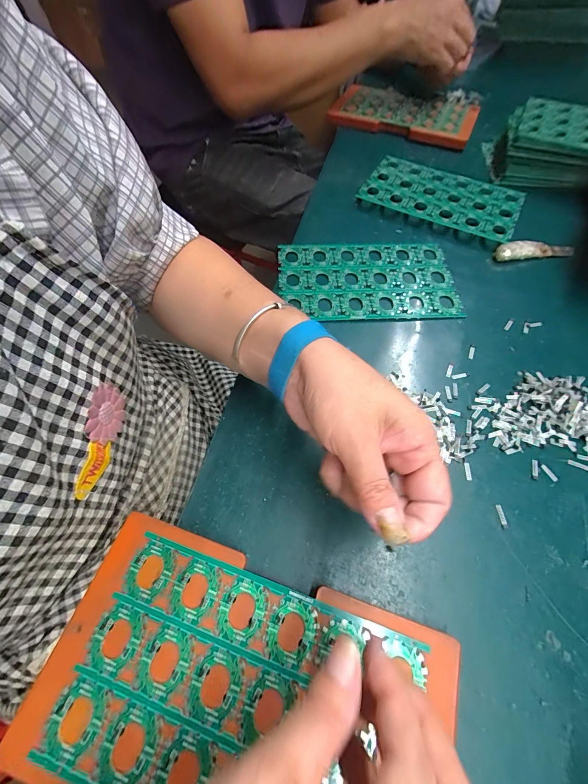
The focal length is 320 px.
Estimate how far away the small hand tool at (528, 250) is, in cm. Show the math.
Opposite edges: (493, 255), (573, 249)
Real span parallel to the image plane ≈ 10.2 cm
Span in the image = √((573 − 493)² + (255 − 249)²) = 80 px
Distance from the camera = focal length × real span ÷ span in the image = 320 × 10.2 ÷ 80 = 40.8 cm
